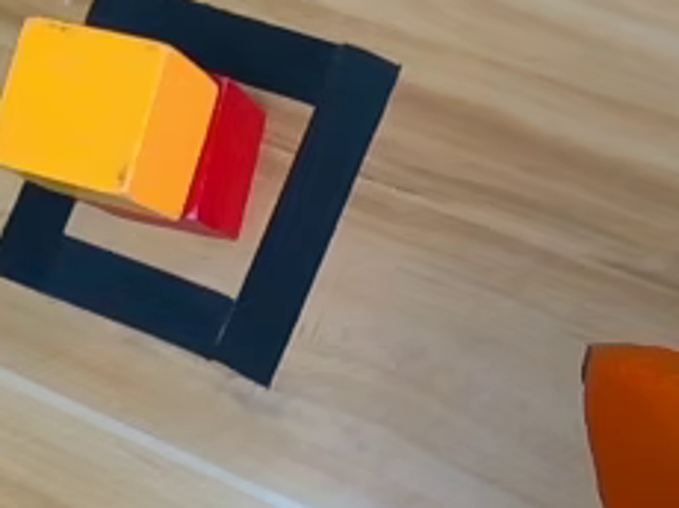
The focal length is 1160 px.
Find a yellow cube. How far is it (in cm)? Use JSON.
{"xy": [104, 113], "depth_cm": 27.9}
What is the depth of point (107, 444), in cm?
35.6
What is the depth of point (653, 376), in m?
0.129
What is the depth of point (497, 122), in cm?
32.9
